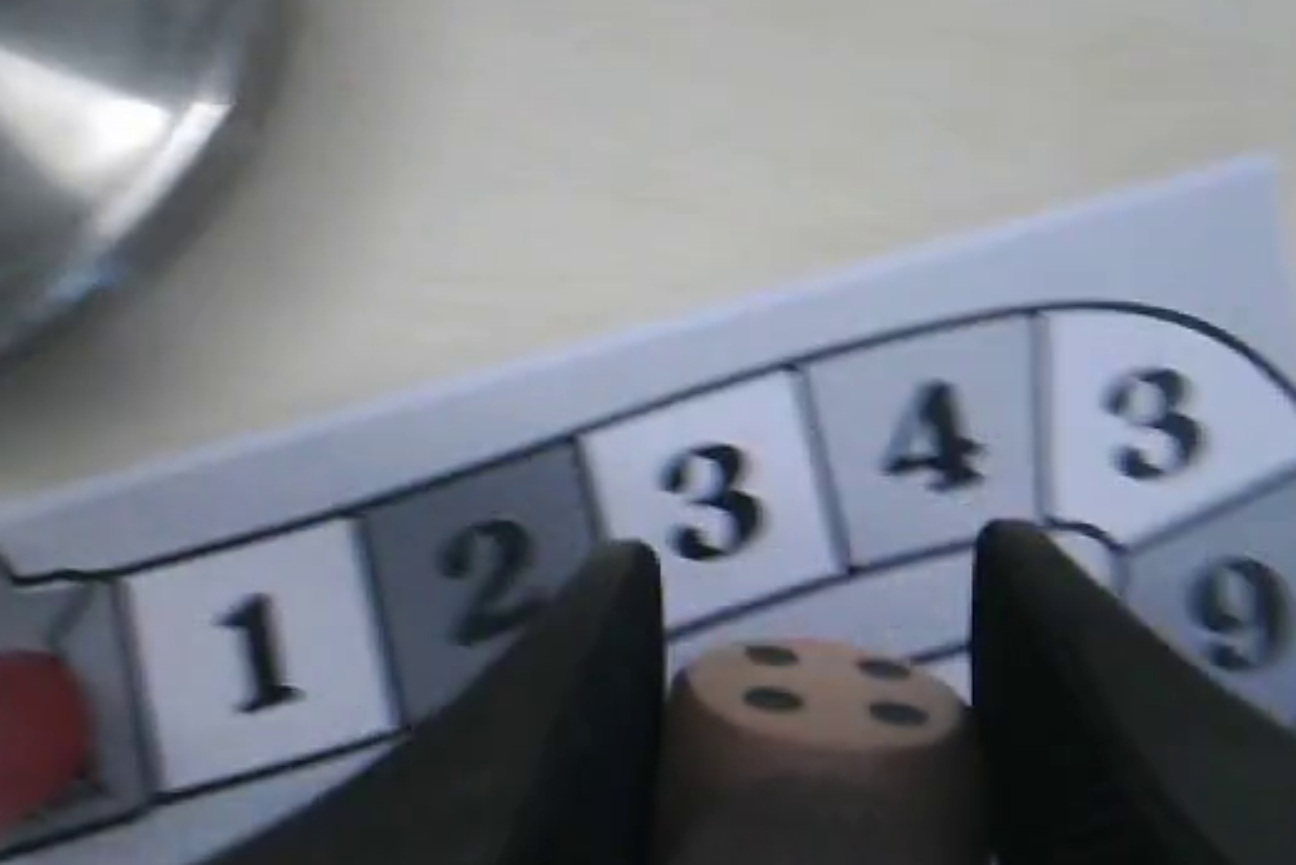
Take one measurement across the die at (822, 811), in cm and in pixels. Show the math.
Real size ≈ 2.7 cm
Endpoints: (659, 811), (983, 811)
Size in pixels = 983 − 659 = 324 px
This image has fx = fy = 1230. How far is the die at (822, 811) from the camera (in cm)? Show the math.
Distance = focal length × real size / size in pixels = 1230 × 2.7 / 324 = 10.2 cm
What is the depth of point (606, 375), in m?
0.252
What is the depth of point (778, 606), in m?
0.247
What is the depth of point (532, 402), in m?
0.252
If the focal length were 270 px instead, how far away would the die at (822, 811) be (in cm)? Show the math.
Distance = focal length × real size / size in pixels = 270 × 2.7 / 324 = 2.2 cm
